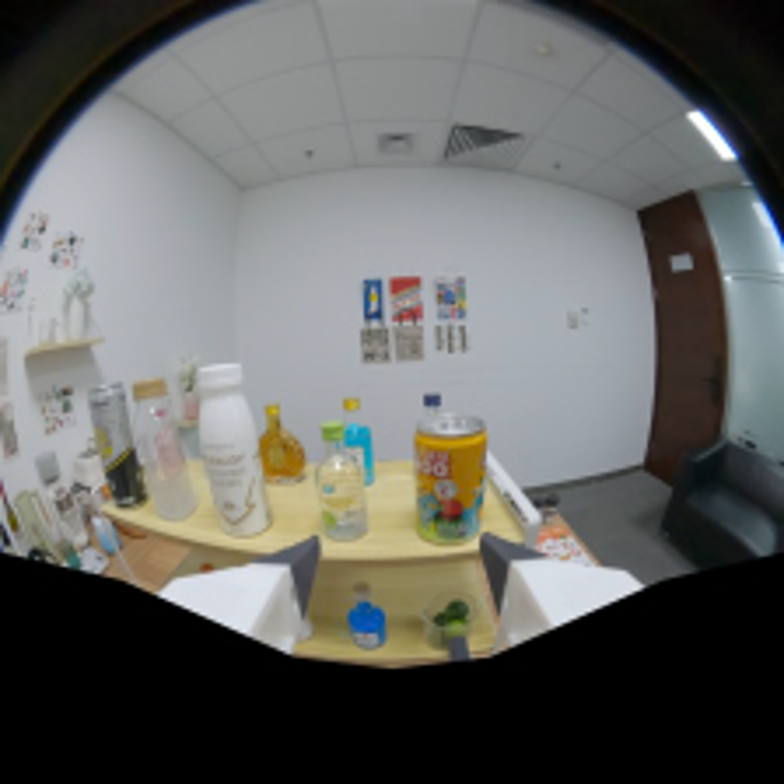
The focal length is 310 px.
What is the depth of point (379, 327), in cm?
197.5
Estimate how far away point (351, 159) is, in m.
1.661
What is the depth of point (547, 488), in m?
2.149
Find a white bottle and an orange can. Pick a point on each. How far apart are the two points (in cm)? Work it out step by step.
White bottle: pixel (229, 449), depth: about 21.3 cm
Orange can: pixel (449, 477), depth: about 20.4 cm
Gap in the image plane: about 16.8 cm
Depth gap = 21.3 - 20.4 = 0.9 cm
Total distance = sqrt(gap in the image plane^2 + depth gap^2) = sqrt(16.8^2 + 0.9^2) = 16.8 cm
